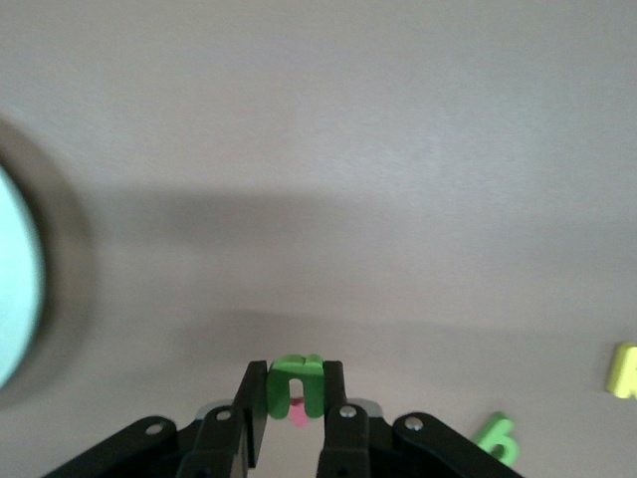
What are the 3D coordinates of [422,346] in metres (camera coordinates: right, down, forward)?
(0.063, 0.065, 0.238)

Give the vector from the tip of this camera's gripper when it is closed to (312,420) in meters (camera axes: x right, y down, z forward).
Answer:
(0.005, 0.055, 0.080)

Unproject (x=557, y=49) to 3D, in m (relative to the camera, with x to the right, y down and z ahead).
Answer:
(0.133, -0.107, 0.213)

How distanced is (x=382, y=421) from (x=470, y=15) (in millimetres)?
212

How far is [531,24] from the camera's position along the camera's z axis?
0.21 meters

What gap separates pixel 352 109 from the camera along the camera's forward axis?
218mm

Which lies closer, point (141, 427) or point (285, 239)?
point (141, 427)

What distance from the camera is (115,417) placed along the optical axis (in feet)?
0.80

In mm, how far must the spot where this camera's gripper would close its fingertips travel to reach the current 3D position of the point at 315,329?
73

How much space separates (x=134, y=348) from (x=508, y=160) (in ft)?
0.83

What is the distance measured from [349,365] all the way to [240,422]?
13.6cm

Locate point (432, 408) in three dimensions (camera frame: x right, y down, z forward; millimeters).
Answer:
(71, 107, 244)

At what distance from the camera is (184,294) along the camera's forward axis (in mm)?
233

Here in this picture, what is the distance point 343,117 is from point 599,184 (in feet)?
0.51

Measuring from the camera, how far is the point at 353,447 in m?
0.10

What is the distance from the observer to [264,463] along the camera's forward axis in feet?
0.82

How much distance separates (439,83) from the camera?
21.6 centimetres

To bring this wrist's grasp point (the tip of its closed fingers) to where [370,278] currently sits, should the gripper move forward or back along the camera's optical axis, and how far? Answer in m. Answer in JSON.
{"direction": "forward", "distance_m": 0.068}

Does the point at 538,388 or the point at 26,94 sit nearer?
the point at 26,94

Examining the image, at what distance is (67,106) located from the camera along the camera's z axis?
0.22 m

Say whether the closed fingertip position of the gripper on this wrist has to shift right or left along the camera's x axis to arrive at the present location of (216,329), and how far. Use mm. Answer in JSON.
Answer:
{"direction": "left", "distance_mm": 53}

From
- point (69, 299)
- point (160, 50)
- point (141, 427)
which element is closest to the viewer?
point (141, 427)

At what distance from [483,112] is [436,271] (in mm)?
96

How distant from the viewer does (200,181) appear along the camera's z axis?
0.734 feet

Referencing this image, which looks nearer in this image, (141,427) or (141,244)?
(141,427)

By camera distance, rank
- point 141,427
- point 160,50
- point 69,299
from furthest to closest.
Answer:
1. point 69,299
2. point 160,50
3. point 141,427

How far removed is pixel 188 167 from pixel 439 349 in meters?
0.19
